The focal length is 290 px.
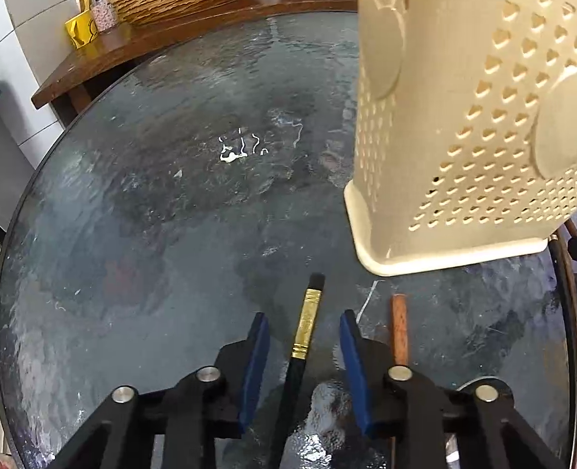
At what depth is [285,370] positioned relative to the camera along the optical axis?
120 millimetres

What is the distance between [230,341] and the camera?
0.422 feet

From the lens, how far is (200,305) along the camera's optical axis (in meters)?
0.14

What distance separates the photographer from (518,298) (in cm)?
12.3

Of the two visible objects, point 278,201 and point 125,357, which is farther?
point 278,201

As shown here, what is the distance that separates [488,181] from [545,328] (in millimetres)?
109

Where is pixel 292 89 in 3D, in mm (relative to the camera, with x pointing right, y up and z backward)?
(2, 133, -243)

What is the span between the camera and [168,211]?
174 mm

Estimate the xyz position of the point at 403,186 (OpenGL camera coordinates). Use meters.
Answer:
(0.036, 0.016, -0.087)

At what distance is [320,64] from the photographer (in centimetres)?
27.0

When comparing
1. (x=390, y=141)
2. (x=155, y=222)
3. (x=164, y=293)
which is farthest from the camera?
(x=155, y=222)

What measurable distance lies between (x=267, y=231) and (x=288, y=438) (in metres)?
0.11

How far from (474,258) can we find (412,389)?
3.88 inches

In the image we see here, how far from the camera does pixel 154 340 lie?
13.0 centimetres

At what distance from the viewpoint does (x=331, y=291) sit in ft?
0.45

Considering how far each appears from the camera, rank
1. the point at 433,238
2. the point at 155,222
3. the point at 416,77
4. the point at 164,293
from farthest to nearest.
the point at 155,222 > the point at 164,293 > the point at 433,238 > the point at 416,77

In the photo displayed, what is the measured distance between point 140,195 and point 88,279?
68 mm

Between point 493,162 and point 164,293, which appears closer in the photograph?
point 493,162

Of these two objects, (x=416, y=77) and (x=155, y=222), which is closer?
(x=416, y=77)

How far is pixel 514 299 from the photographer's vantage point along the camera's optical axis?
0.12m

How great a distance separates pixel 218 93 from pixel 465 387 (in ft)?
0.96

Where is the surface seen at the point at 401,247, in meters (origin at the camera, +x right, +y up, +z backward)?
(0.050, -0.005, -0.122)

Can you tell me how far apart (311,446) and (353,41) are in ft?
1.35
